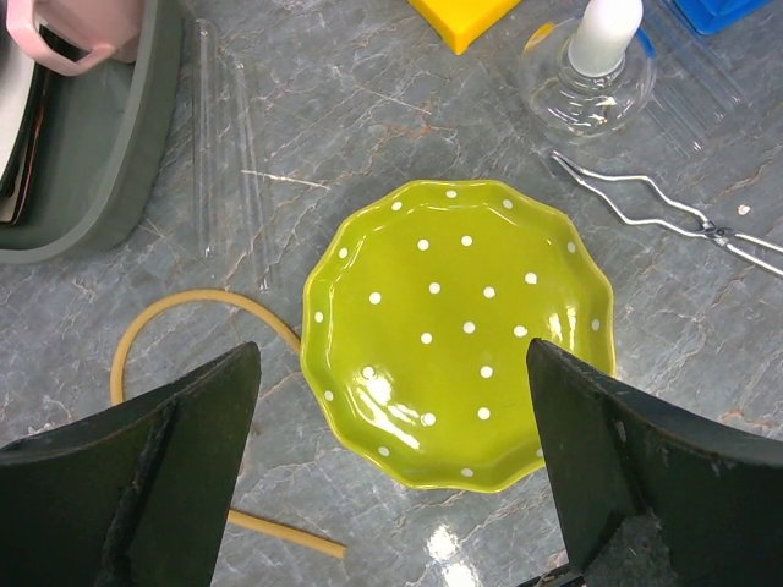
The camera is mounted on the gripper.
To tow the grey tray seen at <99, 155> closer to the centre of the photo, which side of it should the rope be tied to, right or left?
Right
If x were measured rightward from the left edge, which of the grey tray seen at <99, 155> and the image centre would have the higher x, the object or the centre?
The centre
